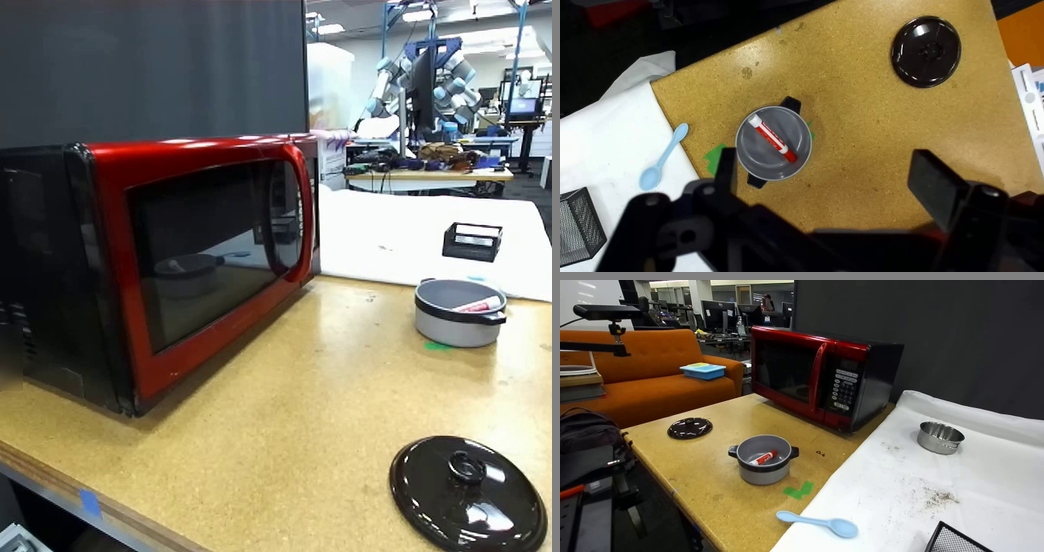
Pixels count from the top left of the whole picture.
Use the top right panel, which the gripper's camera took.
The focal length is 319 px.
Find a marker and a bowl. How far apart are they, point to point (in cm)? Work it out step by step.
Marker: pixel (772, 138), depth ~ 52.4 cm
Bowl: pixel (762, 156), depth ~ 57.5 cm
Gap across the image ~ 4.0 cm
Depth gap = 57.5 - 52.4 = 5.1 cm
Total distance = sqrt(gap across the image**2 + depth gap**2) = sqrt(4.0**2 + 5.1**2) = 6.5 cm
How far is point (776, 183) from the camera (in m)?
0.587
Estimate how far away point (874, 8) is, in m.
0.541
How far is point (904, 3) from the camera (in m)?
0.542
